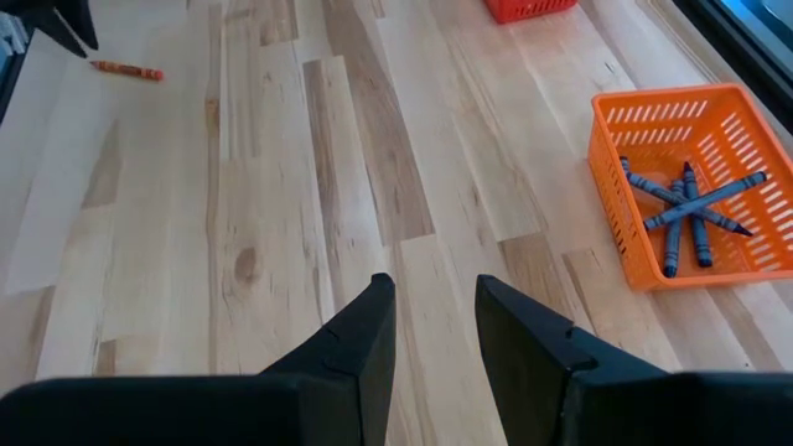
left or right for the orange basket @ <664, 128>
right
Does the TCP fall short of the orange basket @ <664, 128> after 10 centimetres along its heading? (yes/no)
yes
